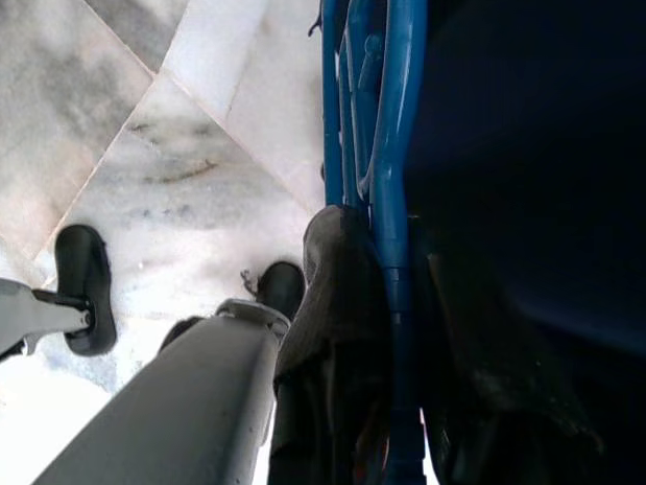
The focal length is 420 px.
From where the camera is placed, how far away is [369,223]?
8.5 centimetres

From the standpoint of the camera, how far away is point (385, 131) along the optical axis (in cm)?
8.0

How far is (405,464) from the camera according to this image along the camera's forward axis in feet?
0.241

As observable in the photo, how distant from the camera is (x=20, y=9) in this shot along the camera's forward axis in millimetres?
619

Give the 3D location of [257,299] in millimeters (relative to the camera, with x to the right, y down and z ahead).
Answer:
(-98, 85, 633)

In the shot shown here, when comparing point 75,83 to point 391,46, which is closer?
point 391,46

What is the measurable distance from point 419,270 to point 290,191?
1.871 ft

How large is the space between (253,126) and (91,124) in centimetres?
24.0

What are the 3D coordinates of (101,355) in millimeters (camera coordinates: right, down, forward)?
(-335, 171, 641)

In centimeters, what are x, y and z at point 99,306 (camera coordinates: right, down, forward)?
(-32.5, 9.3, 61.6)

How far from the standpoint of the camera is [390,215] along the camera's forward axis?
0.080 meters

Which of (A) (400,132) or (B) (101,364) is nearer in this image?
(A) (400,132)

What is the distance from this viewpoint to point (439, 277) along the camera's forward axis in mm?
67

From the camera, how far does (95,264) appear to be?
62.1 cm

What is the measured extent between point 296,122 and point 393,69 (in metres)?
0.576

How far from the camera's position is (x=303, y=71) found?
24.77 inches

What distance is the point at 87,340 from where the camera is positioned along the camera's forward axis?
60.8 centimetres

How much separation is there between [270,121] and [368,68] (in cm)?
54.3

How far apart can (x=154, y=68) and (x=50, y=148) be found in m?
0.196

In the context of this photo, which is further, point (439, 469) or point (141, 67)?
point (141, 67)

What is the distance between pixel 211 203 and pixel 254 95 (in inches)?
6.79
